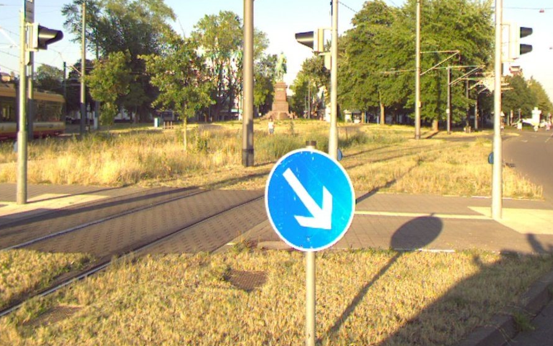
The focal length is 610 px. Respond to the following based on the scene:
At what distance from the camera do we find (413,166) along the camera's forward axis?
18.0 meters

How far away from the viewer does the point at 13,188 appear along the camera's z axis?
33.5 feet

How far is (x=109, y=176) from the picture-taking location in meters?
13.5

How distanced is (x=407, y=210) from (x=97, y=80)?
2299cm

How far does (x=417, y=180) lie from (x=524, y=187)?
7.87 ft

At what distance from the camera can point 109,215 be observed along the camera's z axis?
29.8 ft

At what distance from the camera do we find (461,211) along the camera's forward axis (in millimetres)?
10127

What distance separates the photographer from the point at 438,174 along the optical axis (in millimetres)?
15930

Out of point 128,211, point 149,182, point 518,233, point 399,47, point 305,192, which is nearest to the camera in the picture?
point 305,192

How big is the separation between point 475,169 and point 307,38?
8599 mm

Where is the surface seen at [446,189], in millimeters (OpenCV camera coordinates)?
(3643, 314, 13309)

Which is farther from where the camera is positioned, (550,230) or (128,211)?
(128,211)

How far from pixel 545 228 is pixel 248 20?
41.6ft

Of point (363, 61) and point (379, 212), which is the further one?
point (363, 61)

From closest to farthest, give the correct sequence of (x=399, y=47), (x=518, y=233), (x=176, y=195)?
(x=518, y=233)
(x=176, y=195)
(x=399, y=47)

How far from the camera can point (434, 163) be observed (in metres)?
19.0

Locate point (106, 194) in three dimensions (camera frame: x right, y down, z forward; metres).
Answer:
(-3.10, 0.37, 11.05)

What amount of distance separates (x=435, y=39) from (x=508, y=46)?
5734 cm

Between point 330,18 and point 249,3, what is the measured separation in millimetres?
9927

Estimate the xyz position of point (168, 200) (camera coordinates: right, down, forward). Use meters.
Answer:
(-1.91, 0.45, 10.75)

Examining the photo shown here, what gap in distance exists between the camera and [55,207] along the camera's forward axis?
31.3 ft

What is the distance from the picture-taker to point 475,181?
1421cm

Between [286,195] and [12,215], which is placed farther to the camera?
[12,215]
